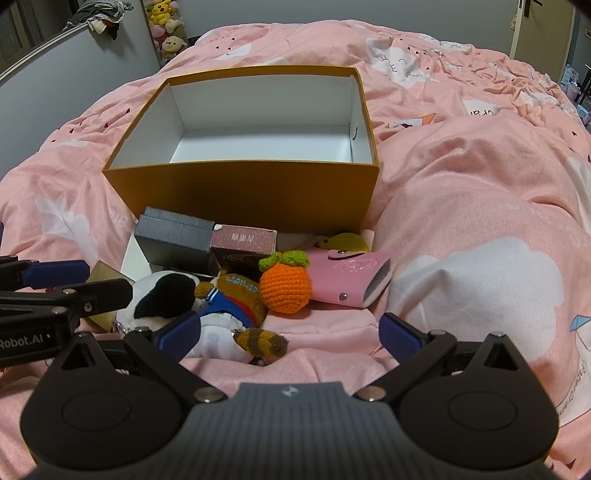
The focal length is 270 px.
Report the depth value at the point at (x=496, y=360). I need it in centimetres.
6.6
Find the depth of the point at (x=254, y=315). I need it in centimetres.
21.4
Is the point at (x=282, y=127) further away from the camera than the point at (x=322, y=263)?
Yes.
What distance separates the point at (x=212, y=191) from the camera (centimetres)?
27.6
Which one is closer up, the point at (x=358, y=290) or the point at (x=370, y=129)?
point at (x=358, y=290)
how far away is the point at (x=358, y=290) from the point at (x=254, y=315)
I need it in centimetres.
8.3
